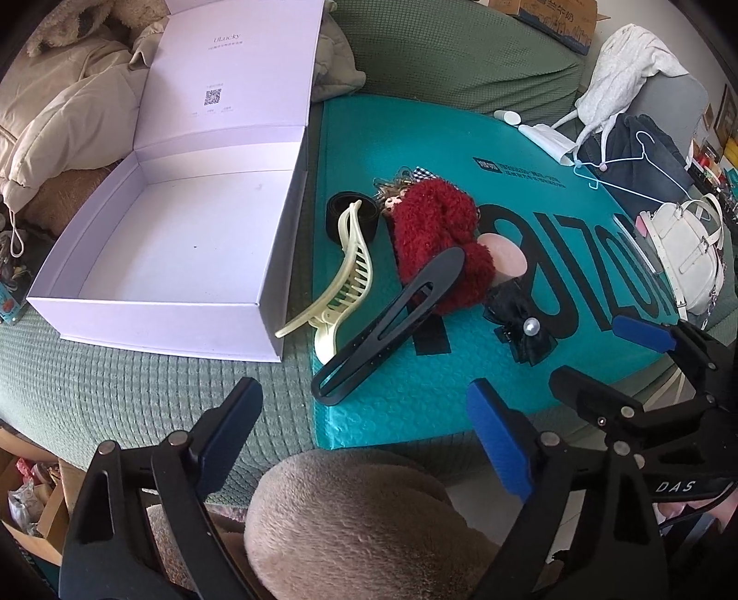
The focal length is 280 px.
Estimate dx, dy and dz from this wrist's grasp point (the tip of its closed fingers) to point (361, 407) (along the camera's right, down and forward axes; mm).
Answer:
(-2, 28, 24)

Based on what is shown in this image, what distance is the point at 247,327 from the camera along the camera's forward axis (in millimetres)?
137

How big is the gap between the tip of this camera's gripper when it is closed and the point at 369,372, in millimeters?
28

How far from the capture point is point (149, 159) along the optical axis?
24.1cm

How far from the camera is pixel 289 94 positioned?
23.9 centimetres

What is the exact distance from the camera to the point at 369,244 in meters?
0.23

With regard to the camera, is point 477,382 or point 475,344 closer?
point 477,382

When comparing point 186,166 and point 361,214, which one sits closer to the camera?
point 361,214

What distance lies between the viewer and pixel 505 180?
1.145 ft

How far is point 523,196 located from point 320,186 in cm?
27.1

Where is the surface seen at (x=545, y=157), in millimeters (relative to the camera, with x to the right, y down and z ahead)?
(389, -302, 465)

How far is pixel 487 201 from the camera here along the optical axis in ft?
1.00

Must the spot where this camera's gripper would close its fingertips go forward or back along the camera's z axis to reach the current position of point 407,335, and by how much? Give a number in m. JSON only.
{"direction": "forward", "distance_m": 0.037}

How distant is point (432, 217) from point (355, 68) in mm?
545

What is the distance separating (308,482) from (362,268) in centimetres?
13.3

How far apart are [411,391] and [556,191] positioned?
422mm

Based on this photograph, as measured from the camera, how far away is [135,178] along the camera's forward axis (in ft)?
0.79

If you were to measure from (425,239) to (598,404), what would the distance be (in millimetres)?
136

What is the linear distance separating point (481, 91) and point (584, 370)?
2.427ft

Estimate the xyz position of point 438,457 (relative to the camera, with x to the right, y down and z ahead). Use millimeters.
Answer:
(48, 104, 160)

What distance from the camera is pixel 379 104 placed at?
1.571ft

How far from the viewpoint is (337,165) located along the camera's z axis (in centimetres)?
30.6

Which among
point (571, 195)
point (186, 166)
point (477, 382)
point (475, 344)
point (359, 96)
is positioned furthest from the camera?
point (359, 96)

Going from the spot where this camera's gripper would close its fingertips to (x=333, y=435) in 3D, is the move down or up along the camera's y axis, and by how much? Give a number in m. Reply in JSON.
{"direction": "down", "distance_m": 0.042}

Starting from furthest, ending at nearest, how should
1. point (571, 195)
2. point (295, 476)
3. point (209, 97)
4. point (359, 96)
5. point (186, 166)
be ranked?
1. point (359, 96)
2. point (571, 195)
3. point (186, 166)
4. point (209, 97)
5. point (295, 476)

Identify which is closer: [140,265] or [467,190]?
[140,265]

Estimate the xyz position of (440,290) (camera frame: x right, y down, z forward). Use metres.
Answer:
(0.040, -0.004, 0.147)
